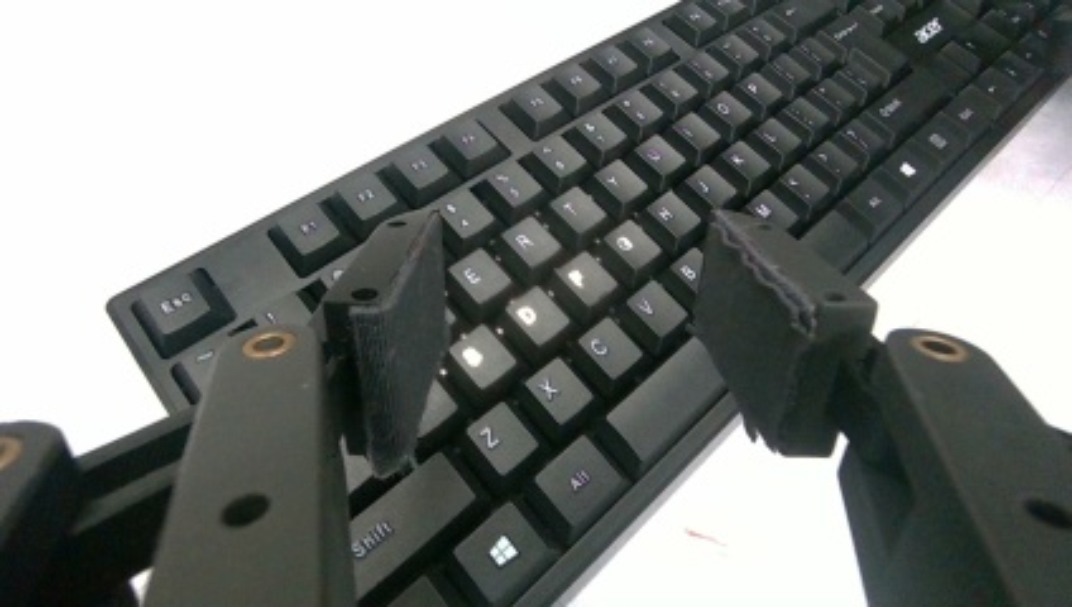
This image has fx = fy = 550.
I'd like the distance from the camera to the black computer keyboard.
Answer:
Around 6 inches.
